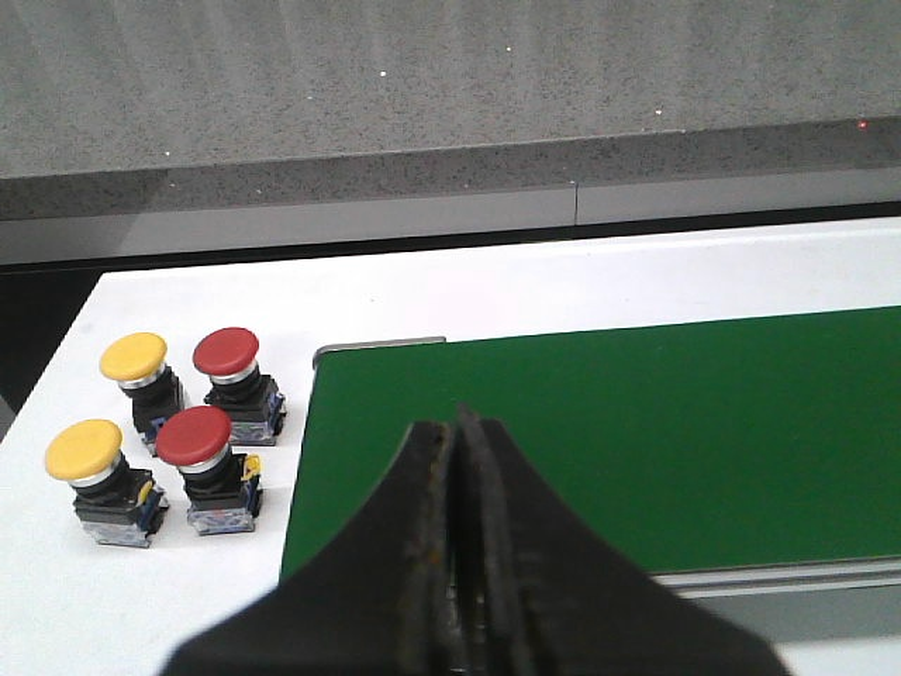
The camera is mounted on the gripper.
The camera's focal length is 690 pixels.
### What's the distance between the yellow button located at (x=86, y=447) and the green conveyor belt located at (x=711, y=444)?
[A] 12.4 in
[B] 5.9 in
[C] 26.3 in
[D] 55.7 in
[A] 12.4 in

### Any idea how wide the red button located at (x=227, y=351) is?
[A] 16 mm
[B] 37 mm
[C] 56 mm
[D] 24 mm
[B] 37 mm

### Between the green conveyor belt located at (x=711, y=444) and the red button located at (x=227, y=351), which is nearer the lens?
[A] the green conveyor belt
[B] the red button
[A] the green conveyor belt

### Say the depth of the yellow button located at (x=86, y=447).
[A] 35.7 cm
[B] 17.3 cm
[A] 35.7 cm

